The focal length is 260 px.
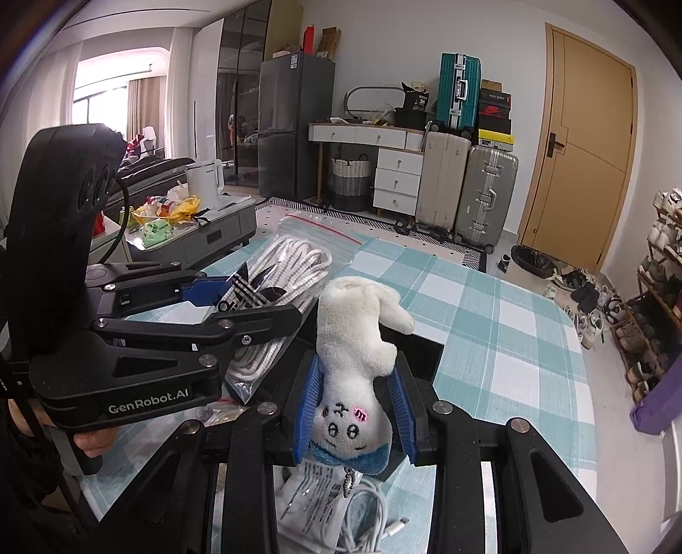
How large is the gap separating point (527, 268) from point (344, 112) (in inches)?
82.04

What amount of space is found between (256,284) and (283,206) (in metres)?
2.191

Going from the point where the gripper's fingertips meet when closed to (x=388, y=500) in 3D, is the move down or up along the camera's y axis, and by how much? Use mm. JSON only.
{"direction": "down", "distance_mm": 139}

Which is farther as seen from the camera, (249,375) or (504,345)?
(504,345)

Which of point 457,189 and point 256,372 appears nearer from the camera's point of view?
point 256,372

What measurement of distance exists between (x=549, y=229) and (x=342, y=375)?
2414mm

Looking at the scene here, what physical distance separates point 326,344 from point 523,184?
2.301 metres

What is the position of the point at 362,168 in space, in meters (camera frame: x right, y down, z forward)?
(0.069, -0.996, 1.888)

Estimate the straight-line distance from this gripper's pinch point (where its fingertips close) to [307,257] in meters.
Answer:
0.073

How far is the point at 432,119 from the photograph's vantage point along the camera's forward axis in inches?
58.62

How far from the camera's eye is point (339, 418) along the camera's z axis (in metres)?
0.098

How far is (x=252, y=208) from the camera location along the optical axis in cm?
110.0

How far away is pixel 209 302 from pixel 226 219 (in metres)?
0.979

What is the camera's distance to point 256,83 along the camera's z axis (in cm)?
181.6

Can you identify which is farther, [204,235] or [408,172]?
[408,172]

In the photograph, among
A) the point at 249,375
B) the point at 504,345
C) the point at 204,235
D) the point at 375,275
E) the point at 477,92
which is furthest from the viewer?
the point at 477,92

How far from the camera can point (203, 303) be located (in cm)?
15.0

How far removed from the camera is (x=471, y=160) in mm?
1437

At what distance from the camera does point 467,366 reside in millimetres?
305

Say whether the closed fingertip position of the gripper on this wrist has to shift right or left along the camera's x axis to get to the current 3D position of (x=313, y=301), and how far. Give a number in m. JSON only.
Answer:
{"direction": "left", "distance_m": 0.026}

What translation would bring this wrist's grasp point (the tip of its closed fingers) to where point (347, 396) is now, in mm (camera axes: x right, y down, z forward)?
(-4, 5, -28)

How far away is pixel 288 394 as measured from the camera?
0.090m

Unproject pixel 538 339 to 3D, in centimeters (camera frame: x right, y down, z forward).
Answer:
(30.6, 7.3, 35.2)

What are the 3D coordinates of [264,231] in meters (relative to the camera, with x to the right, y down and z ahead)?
(-0.606, -0.432, 1.669)

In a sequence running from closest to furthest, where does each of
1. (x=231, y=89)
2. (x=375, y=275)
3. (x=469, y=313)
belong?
(x=469, y=313)
(x=375, y=275)
(x=231, y=89)

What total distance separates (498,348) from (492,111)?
5.901 feet

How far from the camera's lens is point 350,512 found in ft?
0.530
